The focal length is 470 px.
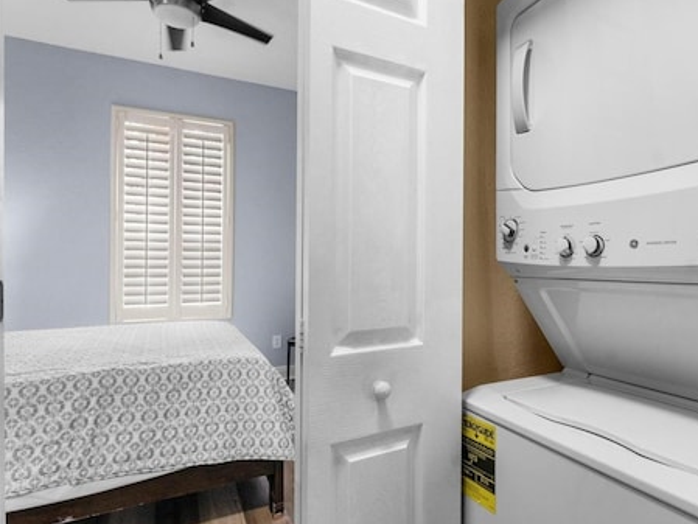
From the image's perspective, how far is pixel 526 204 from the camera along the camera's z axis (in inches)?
44.0

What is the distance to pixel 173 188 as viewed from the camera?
4211 millimetres

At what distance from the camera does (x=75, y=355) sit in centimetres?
242

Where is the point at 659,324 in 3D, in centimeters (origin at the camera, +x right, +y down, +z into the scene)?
(64, 13, 92)

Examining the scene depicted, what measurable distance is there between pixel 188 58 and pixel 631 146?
12.6 feet

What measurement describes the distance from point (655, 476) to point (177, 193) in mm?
4119

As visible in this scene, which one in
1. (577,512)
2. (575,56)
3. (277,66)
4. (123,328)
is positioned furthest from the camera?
(277,66)

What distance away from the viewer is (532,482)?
0.93m

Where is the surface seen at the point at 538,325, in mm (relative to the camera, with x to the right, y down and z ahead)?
(547, 183, 1309)

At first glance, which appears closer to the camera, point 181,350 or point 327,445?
point 327,445

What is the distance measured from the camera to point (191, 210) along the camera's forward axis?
426 centimetres

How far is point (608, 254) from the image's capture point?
0.91m

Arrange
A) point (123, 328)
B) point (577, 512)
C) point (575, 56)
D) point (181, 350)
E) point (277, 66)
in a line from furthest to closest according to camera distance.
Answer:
point (277, 66) > point (123, 328) > point (181, 350) > point (575, 56) > point (577, 512)

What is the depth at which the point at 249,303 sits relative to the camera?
14.6 ft

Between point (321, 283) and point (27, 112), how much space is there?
12.5ft

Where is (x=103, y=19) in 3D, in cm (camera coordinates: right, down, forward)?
(-163, -163, 338)

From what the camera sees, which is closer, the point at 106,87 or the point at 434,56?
the point at 434,56

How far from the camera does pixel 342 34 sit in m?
1.03

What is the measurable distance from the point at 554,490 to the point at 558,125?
78 centimetres

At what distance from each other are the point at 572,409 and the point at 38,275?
403 centimetres

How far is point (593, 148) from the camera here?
3.12ft

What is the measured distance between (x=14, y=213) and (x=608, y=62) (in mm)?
4121

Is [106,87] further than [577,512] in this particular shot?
Yes
